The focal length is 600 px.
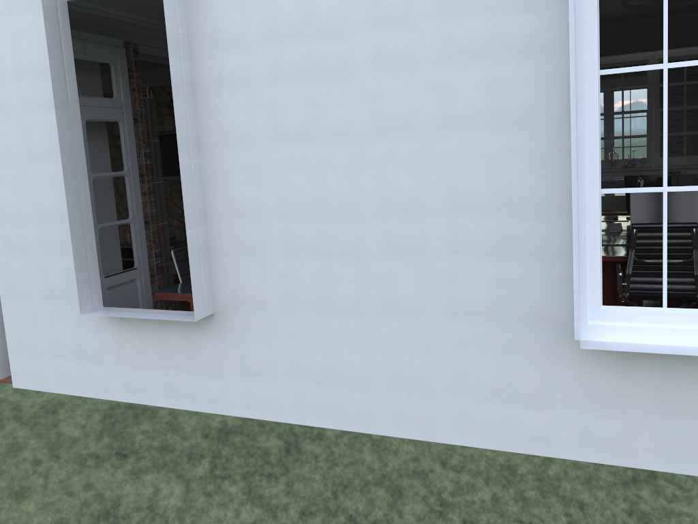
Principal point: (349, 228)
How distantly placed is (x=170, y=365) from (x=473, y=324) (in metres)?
2.12

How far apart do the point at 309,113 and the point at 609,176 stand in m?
5.97

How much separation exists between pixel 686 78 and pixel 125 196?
8.08 meters

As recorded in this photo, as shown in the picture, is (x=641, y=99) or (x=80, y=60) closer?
(x=80, y=60)

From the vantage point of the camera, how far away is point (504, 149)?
3.08m

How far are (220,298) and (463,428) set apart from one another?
5.56ft

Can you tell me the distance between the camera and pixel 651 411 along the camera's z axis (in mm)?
2993

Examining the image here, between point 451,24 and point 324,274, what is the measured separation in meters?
1.55

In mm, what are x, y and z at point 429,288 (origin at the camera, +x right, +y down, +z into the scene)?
(444, 336, 3345)

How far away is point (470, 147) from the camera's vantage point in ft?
10.3

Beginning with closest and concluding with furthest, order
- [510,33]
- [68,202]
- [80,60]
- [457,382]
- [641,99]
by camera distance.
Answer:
[510,33]
[457,382]
[68,202]
[80,60]
[641,99]

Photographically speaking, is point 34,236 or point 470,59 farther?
point 34,236

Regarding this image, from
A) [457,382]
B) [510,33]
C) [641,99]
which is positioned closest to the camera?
[510,33]

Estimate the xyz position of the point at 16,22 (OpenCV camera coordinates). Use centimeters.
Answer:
(-233, -144, 422)

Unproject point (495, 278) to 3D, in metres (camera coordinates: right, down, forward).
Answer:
(0.78, 0.27, 3.19)

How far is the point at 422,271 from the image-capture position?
11.0 feet

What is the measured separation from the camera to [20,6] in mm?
4189

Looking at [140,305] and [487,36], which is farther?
[140,305]

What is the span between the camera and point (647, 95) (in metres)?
7.97

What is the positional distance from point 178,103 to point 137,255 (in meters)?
2.40

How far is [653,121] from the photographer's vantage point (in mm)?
7959

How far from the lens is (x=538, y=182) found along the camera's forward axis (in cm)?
304

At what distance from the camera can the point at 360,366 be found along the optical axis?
357cm
